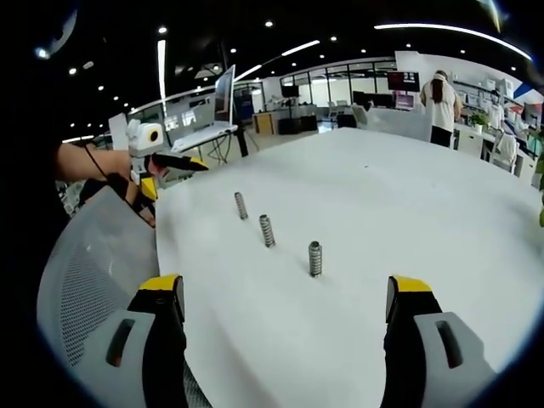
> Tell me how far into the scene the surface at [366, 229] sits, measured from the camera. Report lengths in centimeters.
28.5cm
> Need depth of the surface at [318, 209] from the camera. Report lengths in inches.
14.2in
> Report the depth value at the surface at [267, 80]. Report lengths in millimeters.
5110mm
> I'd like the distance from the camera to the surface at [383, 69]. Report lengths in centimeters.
350.4cm
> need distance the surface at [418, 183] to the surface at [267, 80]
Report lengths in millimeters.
6281mm
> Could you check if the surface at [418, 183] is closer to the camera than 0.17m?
no
